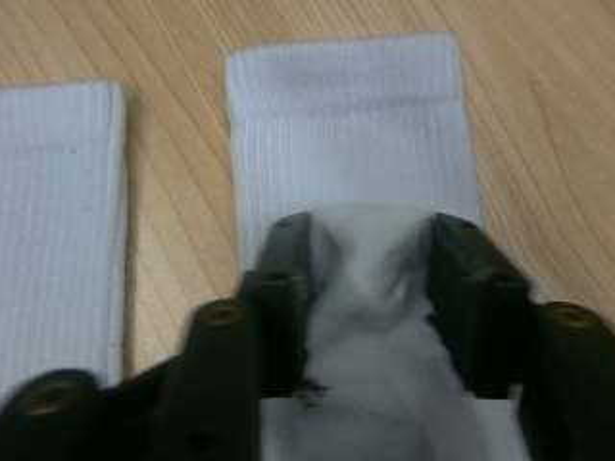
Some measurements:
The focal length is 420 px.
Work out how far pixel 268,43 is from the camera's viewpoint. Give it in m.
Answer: 0.136 metres
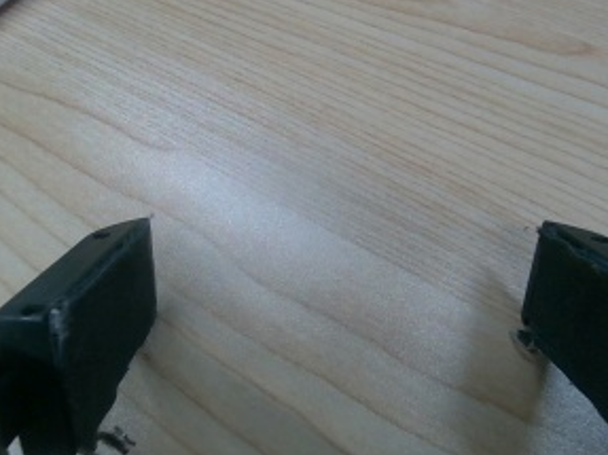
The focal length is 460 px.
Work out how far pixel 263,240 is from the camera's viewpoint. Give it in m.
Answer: 0.109 metres
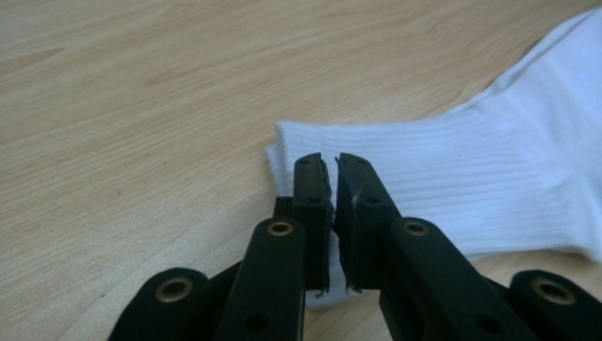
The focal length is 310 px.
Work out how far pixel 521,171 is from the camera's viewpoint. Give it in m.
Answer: 0.139 metres
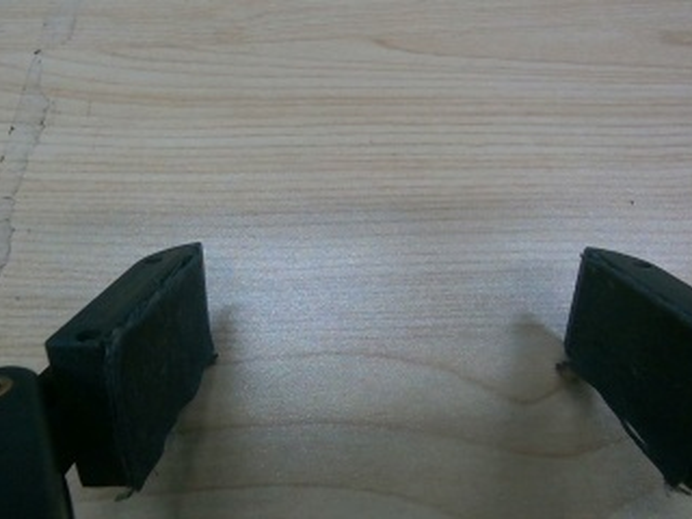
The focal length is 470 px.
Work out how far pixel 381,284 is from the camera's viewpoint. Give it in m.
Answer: 0.128 metres
